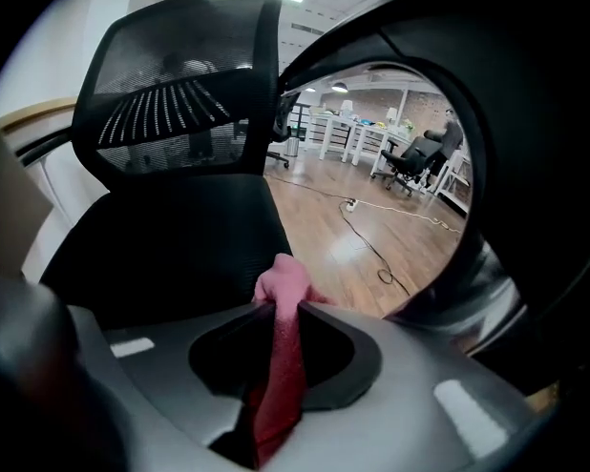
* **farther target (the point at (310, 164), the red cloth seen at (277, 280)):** point at (310, 164)
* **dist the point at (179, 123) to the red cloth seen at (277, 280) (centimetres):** 34
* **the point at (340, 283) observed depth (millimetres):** 663
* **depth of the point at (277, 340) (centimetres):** 10
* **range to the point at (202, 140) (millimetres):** 228
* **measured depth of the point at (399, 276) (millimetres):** 735
